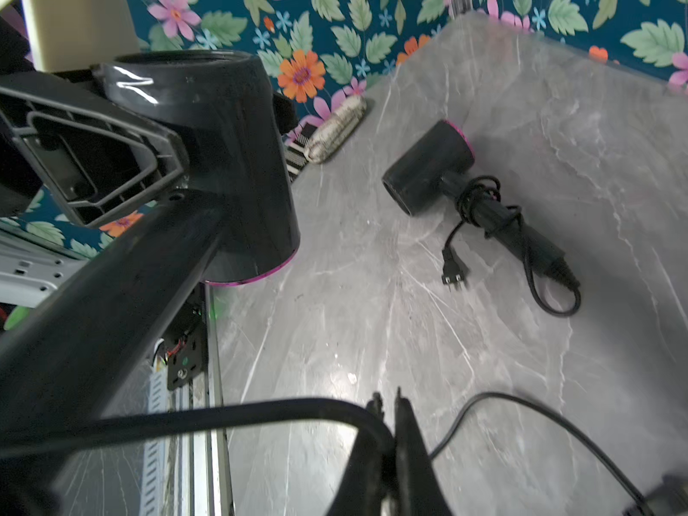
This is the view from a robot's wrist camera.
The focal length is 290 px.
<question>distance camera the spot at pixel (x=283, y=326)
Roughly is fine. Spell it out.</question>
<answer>four hundred forty-seven millimetres</answer>
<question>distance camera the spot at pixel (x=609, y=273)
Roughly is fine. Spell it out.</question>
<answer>two hundred sixty-two millimetres</answer>
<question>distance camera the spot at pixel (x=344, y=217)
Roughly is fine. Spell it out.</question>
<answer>four hundred eighty-five millimetres</answer>
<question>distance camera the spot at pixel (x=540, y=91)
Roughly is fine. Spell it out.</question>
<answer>three hundred ninety-seven millimetres</answer>
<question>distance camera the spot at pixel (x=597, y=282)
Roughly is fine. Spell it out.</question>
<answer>two hundred sixty-three millimetres</answer>
